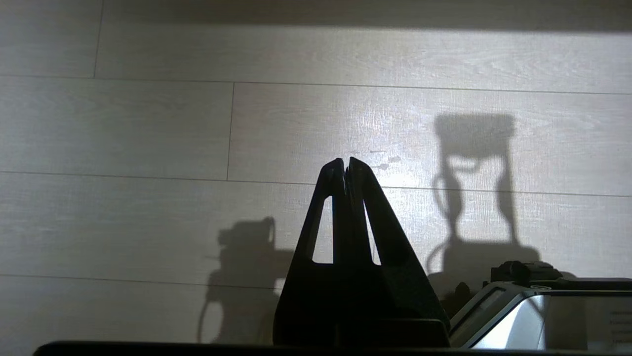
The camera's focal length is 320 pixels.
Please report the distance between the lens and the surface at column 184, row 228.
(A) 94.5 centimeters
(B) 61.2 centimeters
B
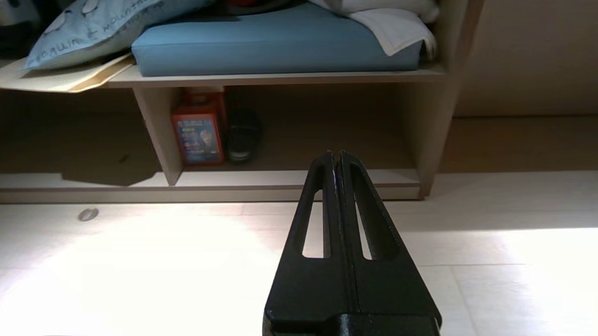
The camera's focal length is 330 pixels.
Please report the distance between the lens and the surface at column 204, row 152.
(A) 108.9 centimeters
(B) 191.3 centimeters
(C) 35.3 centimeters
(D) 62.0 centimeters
A
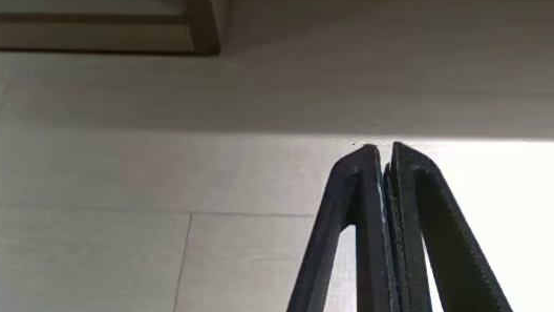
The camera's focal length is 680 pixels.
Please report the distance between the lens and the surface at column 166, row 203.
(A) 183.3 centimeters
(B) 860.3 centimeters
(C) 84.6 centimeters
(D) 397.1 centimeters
C
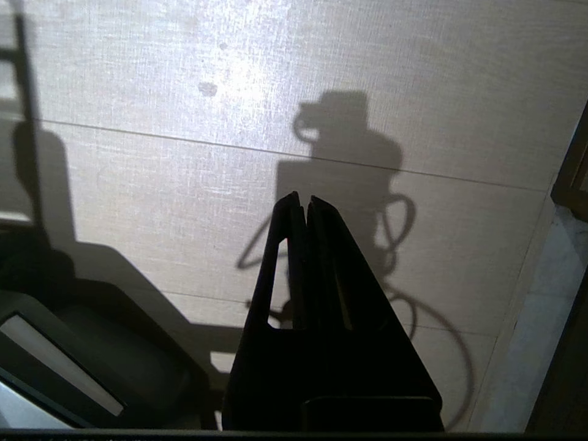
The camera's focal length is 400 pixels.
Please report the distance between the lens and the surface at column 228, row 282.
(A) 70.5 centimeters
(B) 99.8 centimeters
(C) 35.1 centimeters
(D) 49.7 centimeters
D
